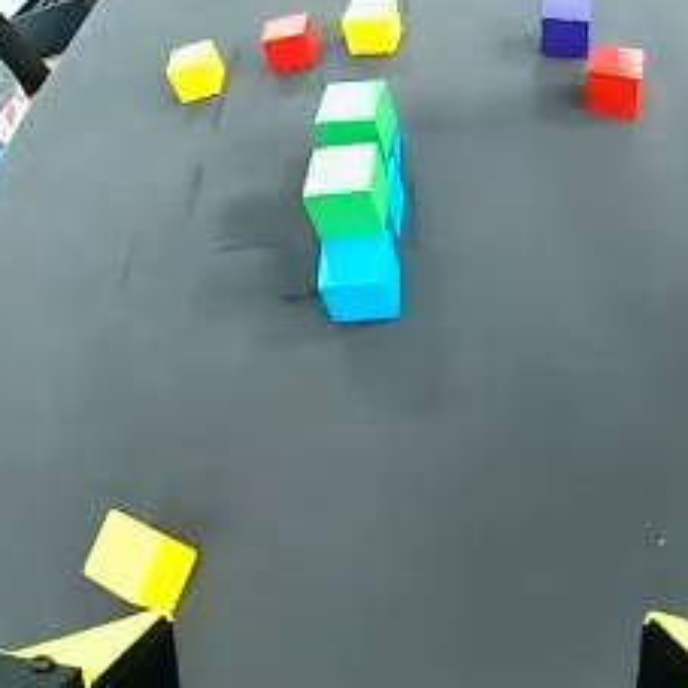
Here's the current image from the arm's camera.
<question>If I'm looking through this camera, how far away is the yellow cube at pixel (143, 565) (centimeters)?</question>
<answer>22.4 cm</answer>
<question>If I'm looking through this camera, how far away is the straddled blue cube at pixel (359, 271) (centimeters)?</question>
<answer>26.8 cm</answer>
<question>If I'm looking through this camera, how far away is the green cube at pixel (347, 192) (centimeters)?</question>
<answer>25.0 cm</answer>
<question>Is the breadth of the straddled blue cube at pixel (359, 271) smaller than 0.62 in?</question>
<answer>no</answer>
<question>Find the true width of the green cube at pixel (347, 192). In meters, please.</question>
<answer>0.034 m</answer>
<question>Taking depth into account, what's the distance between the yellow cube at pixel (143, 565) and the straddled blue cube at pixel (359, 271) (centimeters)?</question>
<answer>14.9 cm</answer>
